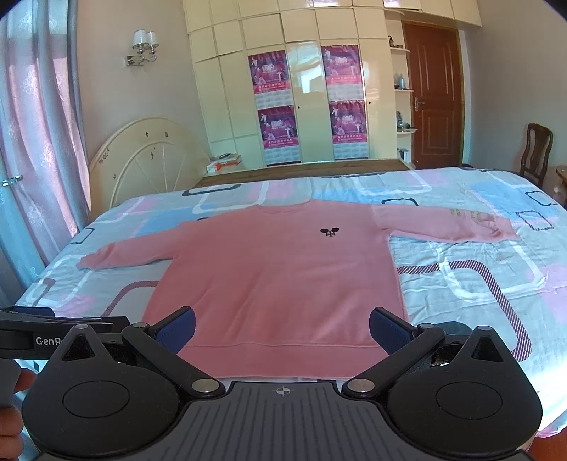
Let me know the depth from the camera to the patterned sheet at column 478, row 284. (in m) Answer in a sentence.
The estimated depth of the patterned sheet at column 478, row 284 from the camera is 0.39 metres.
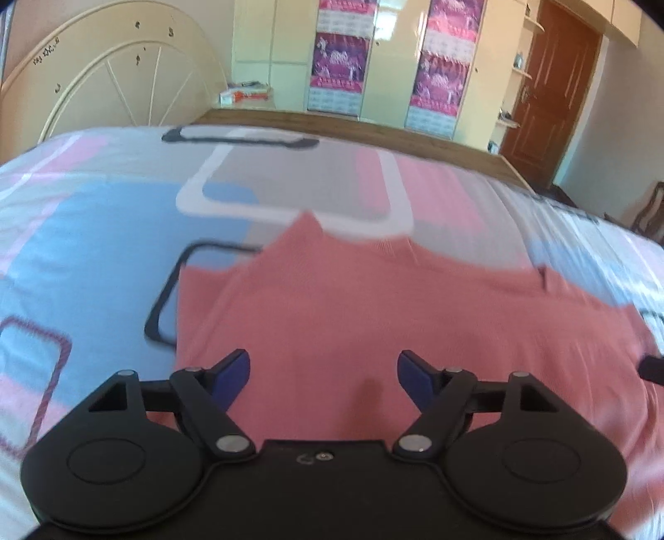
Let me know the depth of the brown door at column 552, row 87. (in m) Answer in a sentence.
The estimated depth of the brown door at column 552, row 87 from the camera is 1.94 metres.
